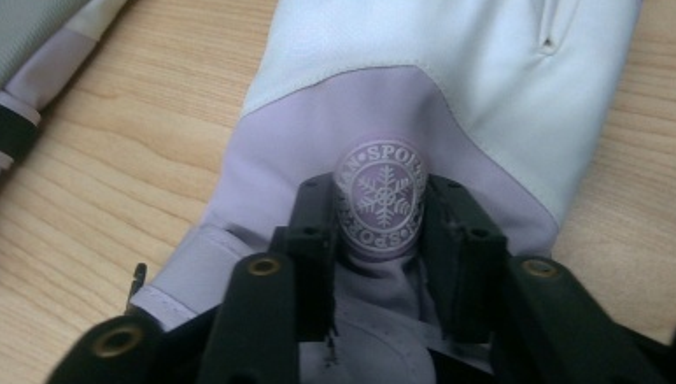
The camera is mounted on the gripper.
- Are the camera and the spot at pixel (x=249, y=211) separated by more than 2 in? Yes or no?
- Yes.
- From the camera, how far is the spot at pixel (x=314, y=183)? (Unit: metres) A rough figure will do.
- About 0.09 m.
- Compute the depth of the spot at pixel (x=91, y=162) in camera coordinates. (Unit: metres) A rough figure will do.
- About 0.16 m.
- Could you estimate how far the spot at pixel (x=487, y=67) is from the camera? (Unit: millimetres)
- About 92 mm.
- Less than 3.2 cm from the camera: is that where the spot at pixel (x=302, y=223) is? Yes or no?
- No.
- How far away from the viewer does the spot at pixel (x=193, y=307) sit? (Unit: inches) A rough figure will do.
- About 3 in.
